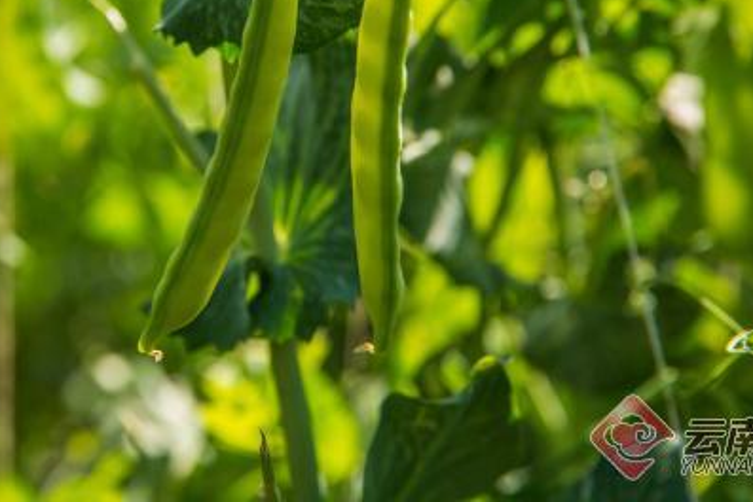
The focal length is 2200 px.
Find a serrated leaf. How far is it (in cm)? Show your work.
Pixel: (296, 218)
Edges: (266, 336), (346, 40)
Apparent span = √((346 − 266)² + (336 − 40)²) = 307 px
True span ≈ 6.2 cm
Distance from the camera = focal length × true span / apparent span = 2200 × 6.2 / 307 = 44.4 cm
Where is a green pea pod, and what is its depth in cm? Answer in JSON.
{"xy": [382, 110], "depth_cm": 35.7}
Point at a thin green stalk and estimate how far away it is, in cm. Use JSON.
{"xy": [617, 188], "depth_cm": 44.7}
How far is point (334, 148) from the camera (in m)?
0.449
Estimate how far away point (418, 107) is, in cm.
50.2
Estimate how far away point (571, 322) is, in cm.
53.8
